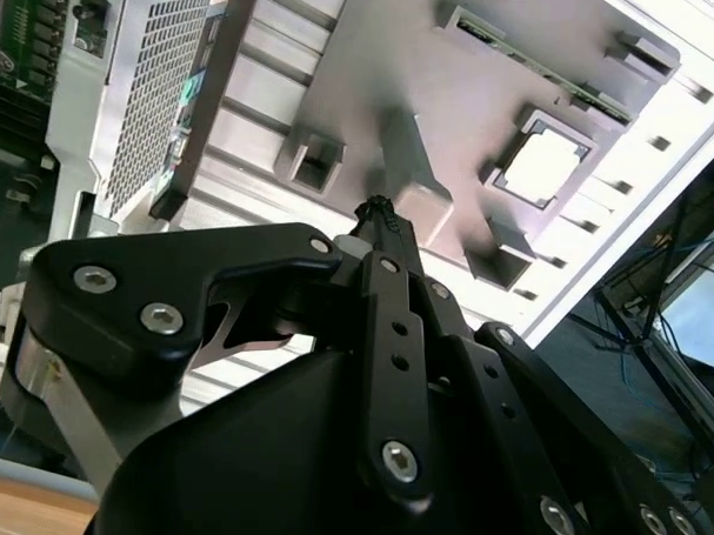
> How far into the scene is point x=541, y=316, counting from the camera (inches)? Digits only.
17.4
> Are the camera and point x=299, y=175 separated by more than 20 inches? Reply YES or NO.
NO
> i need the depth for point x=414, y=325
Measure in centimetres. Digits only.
10.0
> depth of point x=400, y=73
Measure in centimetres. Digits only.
31.7
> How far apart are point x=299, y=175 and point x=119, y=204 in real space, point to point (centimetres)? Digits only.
12.0
